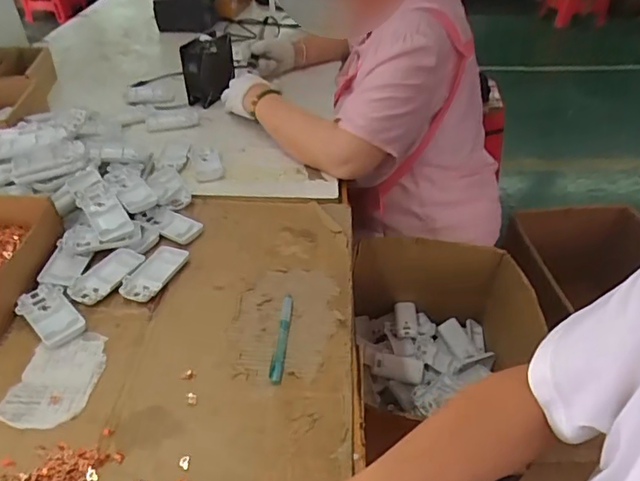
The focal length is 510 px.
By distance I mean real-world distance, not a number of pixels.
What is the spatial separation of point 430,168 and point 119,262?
53.7 cm

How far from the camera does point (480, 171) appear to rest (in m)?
0.94

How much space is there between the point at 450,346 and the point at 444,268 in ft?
0.50

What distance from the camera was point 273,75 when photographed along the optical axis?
1.06m

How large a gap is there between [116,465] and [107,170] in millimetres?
443

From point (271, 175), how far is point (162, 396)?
393 millimetres

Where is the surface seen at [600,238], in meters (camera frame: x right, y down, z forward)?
(0.772, -0.005, 1.407)

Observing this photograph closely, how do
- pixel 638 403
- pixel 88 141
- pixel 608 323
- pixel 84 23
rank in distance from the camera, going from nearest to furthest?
pixel 638 403 → pixel 608 323 → pixel 88 141 → pixel 84 23

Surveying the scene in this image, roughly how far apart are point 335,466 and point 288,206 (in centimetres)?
39.1

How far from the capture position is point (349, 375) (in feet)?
1.77

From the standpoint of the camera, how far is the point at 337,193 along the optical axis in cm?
76.4

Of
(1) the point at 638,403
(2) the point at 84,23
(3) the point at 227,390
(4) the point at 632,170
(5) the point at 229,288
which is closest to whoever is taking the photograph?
(1) the point at 638,403

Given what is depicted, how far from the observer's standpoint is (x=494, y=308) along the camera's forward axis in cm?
95.5

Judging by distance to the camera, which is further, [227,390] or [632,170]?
[632,170]

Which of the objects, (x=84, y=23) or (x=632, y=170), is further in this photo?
(x=632, y=170)

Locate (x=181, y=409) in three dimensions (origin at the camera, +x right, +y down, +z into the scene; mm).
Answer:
(-136, 166, 503)

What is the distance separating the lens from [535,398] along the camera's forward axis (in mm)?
413

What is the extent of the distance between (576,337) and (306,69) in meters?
0.85

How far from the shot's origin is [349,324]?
590 mm

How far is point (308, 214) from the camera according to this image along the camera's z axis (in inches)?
28.81

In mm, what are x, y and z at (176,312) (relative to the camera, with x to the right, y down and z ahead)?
(-165, 83, 588)

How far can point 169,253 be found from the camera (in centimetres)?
65.9

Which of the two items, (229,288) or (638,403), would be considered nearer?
(638,403)
